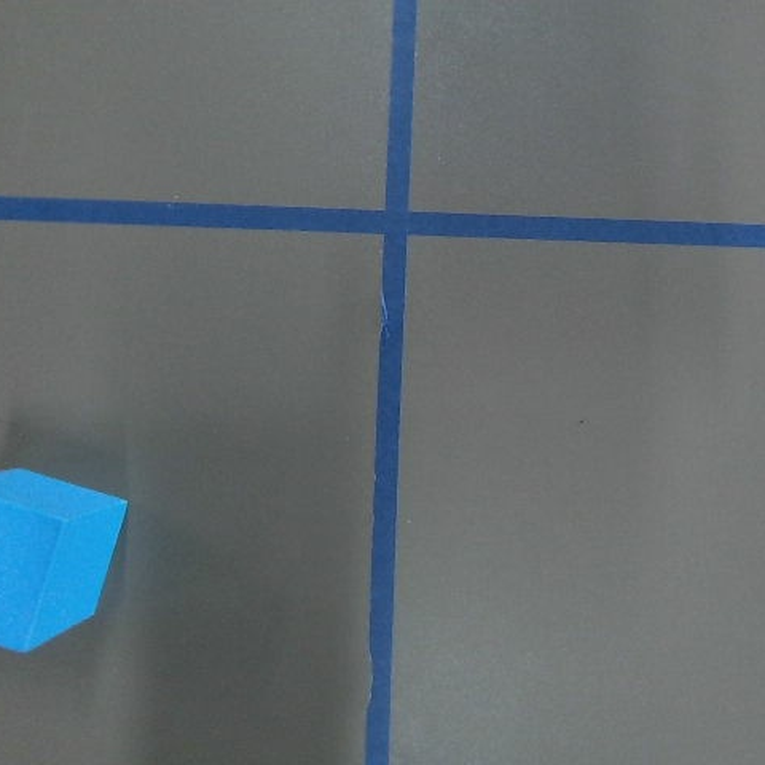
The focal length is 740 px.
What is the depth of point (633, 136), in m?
0.324
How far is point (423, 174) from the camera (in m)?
0.321
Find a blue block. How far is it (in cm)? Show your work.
Pixel: (48, 529)
Edges: (9, 647), (56, 480)
Span in the image = √((56 − 9)² + (647 − 480)²) = 173 px
Physical span ≈ 6.7 cm
Depth = focal length × physical span / span in the image = 740 × 6.7 / 173 = 28.7 cm
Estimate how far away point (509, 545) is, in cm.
32.1
